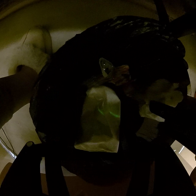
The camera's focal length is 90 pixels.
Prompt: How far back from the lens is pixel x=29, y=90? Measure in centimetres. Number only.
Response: 15

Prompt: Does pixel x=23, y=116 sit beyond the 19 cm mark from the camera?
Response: Yes.

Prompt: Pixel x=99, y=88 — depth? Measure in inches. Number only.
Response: 4

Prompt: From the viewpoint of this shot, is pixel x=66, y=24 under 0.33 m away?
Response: Yes.

